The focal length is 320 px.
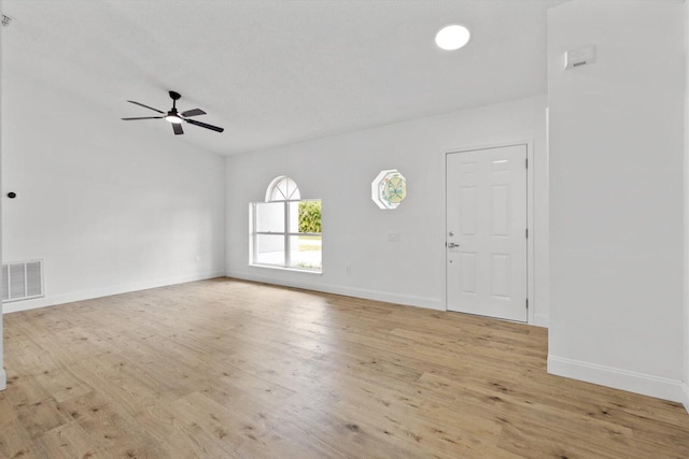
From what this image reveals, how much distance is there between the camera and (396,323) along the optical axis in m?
3.77

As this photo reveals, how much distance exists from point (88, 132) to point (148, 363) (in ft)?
14.1

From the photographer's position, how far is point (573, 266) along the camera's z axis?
2471mm

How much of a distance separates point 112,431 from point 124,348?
1.45 meters

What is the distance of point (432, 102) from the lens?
3955mm

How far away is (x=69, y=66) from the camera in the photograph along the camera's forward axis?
4.09 m

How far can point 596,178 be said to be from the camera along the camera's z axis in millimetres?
2379

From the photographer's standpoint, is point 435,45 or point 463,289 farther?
point 463,289

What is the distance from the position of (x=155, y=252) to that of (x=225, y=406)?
4.72 m

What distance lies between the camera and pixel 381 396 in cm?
221

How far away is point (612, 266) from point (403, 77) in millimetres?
2594

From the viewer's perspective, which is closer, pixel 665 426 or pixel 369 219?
pixel 665 426

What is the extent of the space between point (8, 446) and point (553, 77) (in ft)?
14.0

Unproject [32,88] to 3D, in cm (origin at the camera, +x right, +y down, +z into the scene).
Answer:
(-442, -200, 455)

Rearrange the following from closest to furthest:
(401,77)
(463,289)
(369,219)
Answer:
(401,77) < (463,289) < (369,219)

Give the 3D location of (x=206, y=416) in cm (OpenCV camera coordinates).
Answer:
(-86, 116, 199)

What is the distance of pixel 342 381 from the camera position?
7.97 ft

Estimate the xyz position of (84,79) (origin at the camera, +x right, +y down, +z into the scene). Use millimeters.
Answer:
(-3521, -2041, 4344)

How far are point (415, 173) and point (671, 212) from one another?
269cm

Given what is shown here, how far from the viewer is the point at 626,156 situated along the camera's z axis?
229cm

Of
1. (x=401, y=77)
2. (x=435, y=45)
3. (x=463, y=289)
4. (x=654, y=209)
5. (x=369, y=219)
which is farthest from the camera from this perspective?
(x=369, y=219)

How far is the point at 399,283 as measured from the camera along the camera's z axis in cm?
461
